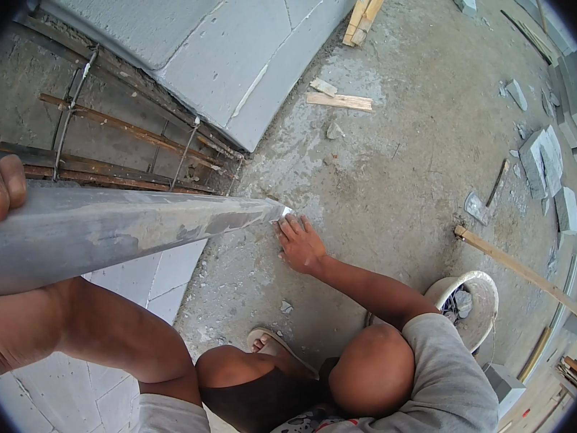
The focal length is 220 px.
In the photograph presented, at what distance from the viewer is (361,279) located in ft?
1.27

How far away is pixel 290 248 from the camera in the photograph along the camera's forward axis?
1.674 feet

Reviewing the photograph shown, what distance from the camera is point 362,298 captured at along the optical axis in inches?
14.90

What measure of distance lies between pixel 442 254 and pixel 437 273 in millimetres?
58

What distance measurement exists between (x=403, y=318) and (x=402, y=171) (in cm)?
39.1

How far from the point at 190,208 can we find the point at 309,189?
1.453ft

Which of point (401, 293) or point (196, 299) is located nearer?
point (401, 293)

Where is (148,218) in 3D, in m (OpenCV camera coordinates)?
(-0.086, 0.001, 0.116)

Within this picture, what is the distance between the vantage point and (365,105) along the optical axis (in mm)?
537

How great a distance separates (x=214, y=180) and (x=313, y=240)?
33.6 centimetres

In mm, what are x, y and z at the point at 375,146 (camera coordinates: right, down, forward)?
(235, -189, 546)

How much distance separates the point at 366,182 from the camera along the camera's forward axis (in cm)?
54.6

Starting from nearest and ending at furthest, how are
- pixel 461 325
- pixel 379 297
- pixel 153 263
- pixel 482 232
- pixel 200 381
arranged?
pixel 200 381 → pixel 379 297 → pixel 153 263 → pixel 461 325 → pixel 482 232

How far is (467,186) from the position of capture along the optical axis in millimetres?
492

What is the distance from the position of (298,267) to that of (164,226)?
400 millimetres

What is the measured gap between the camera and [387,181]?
540mm

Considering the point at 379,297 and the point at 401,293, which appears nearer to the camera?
the point at 401,293

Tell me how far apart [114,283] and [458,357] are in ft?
1.73

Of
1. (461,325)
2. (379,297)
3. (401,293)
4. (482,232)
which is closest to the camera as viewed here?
(401,293)

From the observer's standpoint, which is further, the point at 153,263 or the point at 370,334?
the point at 153,263

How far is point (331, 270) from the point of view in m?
0.44

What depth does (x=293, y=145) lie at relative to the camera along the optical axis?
58.6 cm

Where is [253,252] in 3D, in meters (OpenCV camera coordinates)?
(-0.098, 0.101, 0.603)
